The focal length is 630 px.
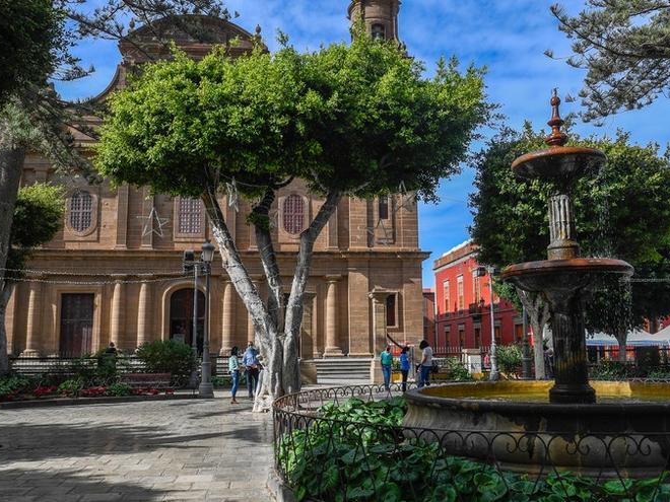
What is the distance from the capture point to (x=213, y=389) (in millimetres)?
20429

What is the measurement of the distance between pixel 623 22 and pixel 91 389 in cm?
1767

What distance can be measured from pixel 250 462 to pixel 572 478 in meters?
4.68

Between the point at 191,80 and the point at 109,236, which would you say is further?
the point at 109,236

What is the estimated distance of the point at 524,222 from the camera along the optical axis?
59.1ft

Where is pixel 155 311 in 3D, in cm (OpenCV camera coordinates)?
(-801, 272, 2845)

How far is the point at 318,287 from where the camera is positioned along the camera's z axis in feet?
96.5

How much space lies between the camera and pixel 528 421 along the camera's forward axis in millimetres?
5266

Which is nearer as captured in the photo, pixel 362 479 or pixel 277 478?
pixel 362 479

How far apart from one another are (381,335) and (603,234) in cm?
923

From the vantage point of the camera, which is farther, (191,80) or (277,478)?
(191,80)

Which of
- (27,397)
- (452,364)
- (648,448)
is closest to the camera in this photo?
(648,448)

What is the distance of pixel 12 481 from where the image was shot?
705 centimetres

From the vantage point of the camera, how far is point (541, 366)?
18.0 metres

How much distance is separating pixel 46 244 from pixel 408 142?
2097 centimetres

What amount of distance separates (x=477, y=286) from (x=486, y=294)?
3.70ft

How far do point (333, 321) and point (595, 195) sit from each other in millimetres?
14410

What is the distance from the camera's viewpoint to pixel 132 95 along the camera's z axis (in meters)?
14.0

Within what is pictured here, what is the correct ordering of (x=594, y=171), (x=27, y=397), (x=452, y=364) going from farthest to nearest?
(x=452, y=364), (x=27, y=397), (x=594, y=171)

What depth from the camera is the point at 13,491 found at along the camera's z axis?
21.5ft

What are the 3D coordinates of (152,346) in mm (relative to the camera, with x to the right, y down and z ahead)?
(-6241, 3269, 21795)

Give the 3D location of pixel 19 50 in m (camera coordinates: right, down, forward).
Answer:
(-3.84, -2.45, 7.76)

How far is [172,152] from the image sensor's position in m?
13.4
